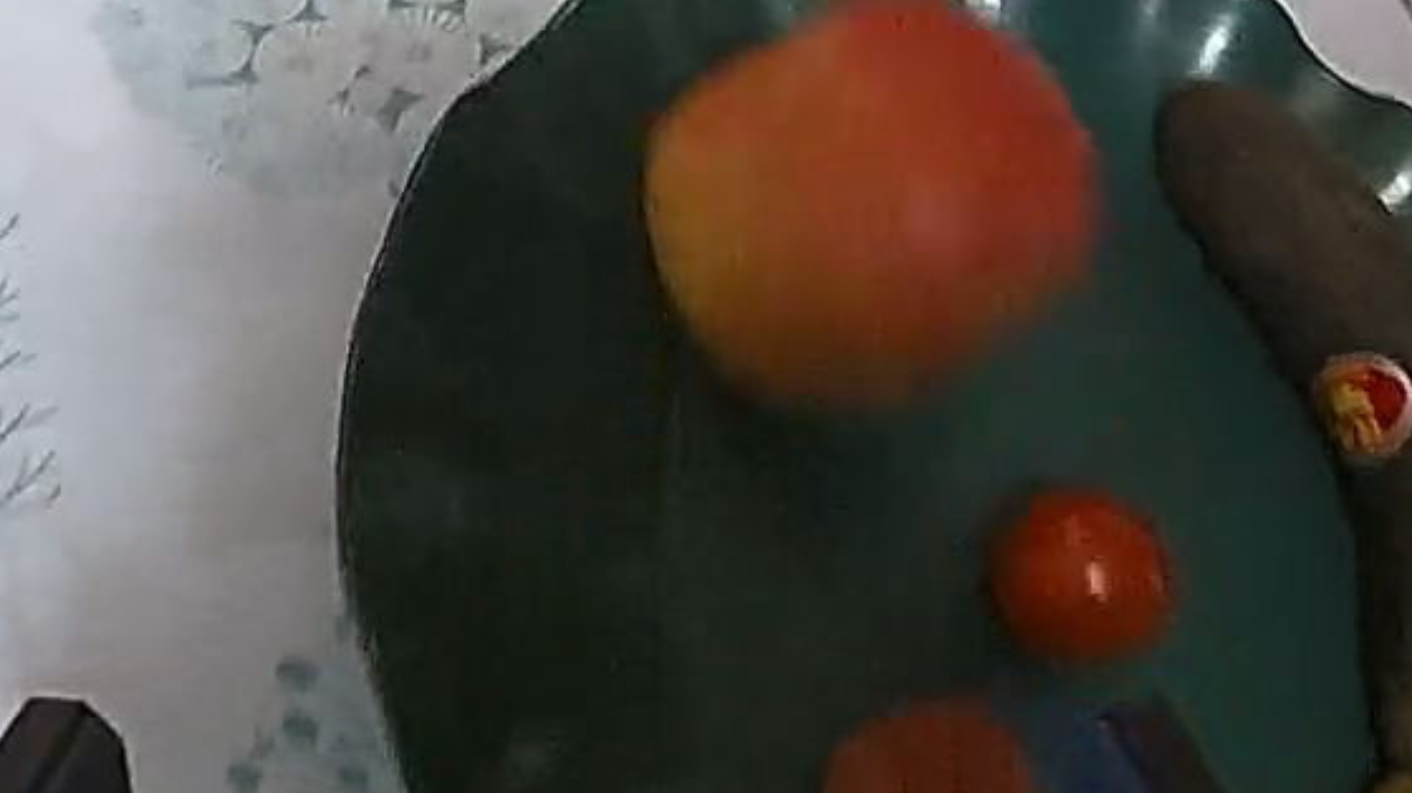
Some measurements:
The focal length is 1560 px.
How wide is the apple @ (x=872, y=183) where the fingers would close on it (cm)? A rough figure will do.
Maybe 7 centimeters.
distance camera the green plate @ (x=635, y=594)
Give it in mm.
Depth: 237 millimeters.
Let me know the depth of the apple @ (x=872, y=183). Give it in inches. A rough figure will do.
Approximately 8 inches.
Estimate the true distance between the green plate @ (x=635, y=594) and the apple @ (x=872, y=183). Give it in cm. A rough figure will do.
approx 7 centimeters
